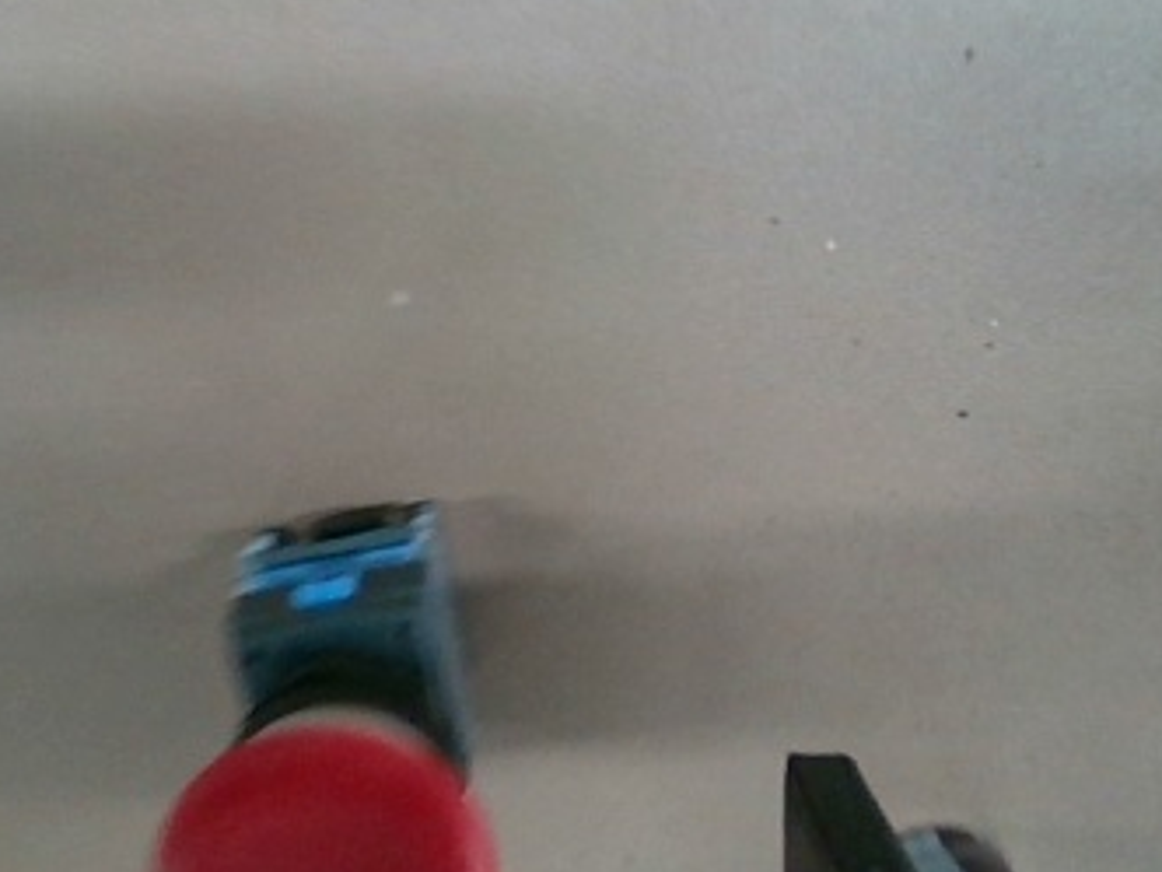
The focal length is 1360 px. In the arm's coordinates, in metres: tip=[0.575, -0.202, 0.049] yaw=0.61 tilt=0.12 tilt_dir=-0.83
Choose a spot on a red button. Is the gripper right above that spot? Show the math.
Red button: pixel (330, 856)
Where the gripper would land: (391, 790)
Gap right in the image: about -0.005 m
Gap up in the image: about 0.003 m
Image right, in the arm's axes = (cos(yaw), sin(yaw)) = (cos(0.61), sin(0.61)) = (0.820, 0.573)
Image up, in the arm's axes = (-sin(yaw), cos(yaw)) = (-0.573, 0.820)
Move = gap right * image right + gap up * image up = -0.005 * (0.820, 0.573) + 0.003 * (-0.573, 0.820) = (-0.006, 0.000) m
Target = tip + move = (0.575, -0.202) + (-0.006, 0.000) = (0.569, -0.202) m
Distance to move = sqrt((-0.006)^2 + 0.000^2) = 0.006 m
Lined up (within 0.02 m)? 0.006 < 0.02, so yes
